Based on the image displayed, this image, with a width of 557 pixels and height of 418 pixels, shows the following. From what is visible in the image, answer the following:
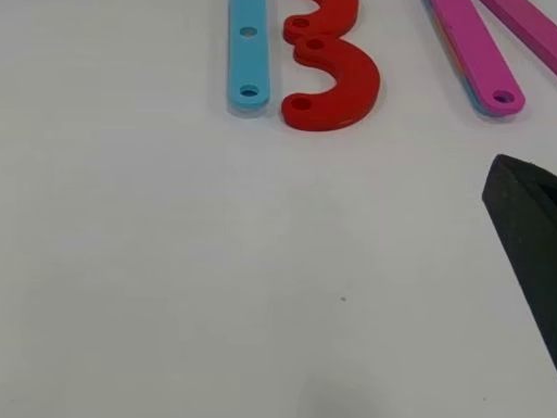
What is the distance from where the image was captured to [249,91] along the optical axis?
33.6 cm

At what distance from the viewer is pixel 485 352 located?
0.845 feet

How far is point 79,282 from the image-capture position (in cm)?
26.4

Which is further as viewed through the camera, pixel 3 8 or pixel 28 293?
pixel 3 8

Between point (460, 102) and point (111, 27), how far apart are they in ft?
0.613

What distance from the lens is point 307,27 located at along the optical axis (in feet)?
1.230

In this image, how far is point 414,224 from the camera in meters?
0.295

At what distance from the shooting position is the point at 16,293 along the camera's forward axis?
258mm

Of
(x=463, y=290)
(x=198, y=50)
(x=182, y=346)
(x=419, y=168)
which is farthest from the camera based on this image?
(x=198, y=50)

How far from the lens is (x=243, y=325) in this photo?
257 mm

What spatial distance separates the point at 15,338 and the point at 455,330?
158 millimetres

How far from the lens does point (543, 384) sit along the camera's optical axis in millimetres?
251

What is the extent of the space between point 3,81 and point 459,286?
23.8 cm

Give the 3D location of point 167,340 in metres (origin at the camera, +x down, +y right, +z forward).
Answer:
(0.047, -0.040, 0.250)

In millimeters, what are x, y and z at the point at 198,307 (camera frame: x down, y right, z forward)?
(37, -31, 261)

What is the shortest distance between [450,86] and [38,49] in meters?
0.212

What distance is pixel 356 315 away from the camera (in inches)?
10.38

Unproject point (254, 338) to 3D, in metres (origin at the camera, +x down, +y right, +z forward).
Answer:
(0.046, -0.009, 0.254)

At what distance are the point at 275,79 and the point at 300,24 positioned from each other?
0.157ft

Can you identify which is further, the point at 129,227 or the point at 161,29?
the point at 161,29

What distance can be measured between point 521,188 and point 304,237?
17.4 centimetres

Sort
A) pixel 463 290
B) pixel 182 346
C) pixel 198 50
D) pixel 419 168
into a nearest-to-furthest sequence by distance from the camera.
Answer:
1. pixel 182 346
2. pixel 463 290
3. pixel 419 168
4. pixel 198 50

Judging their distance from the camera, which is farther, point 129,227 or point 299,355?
point 129,227
